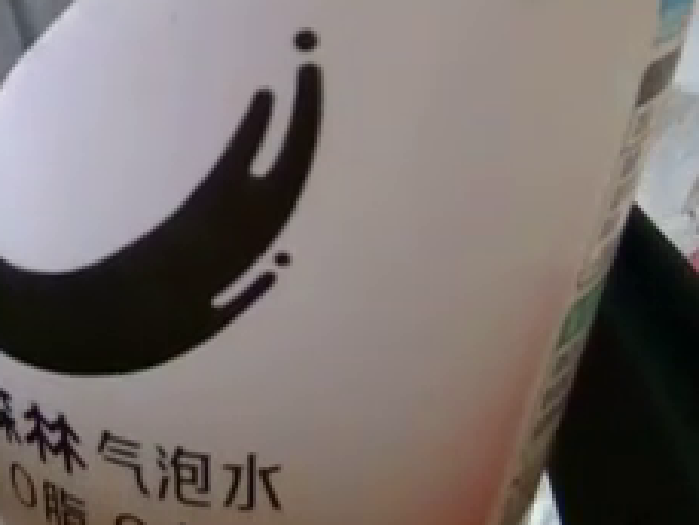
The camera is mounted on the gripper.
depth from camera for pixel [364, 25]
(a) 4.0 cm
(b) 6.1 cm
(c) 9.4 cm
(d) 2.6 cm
b
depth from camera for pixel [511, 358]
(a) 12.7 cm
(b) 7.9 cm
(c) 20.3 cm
b
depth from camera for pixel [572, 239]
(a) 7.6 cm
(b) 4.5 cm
a
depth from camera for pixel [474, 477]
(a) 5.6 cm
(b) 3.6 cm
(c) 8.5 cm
c
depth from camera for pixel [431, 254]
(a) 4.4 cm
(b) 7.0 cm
b
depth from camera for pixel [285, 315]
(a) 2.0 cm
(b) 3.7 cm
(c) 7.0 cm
c
